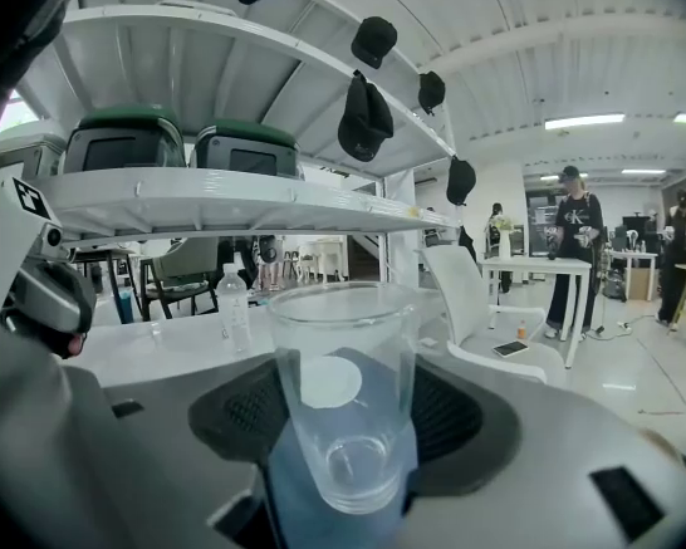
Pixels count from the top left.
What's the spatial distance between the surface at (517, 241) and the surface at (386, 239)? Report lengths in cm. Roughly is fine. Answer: 391cm
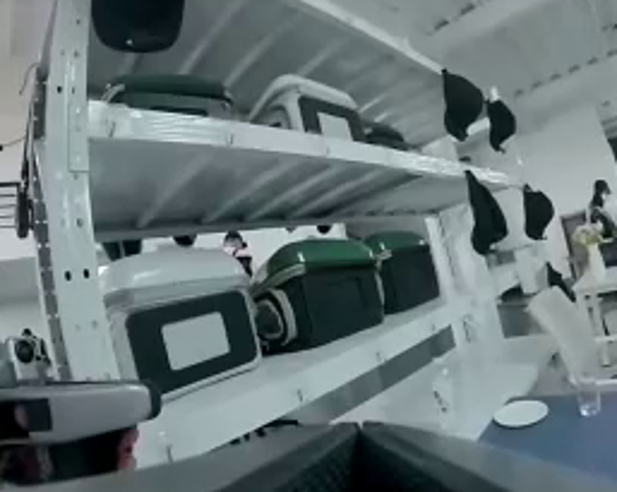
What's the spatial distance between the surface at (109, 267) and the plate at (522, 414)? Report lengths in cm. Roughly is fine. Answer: 108cm
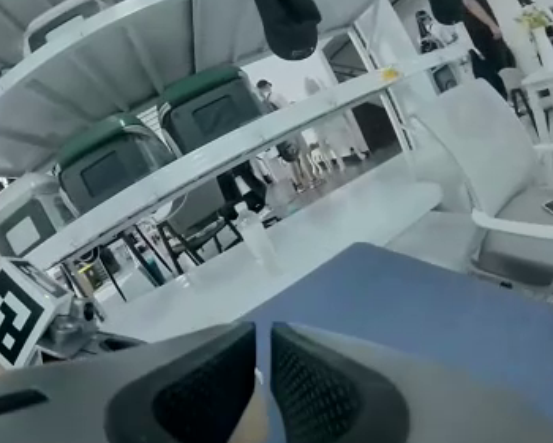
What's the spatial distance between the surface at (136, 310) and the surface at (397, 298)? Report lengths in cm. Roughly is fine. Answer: 96cm
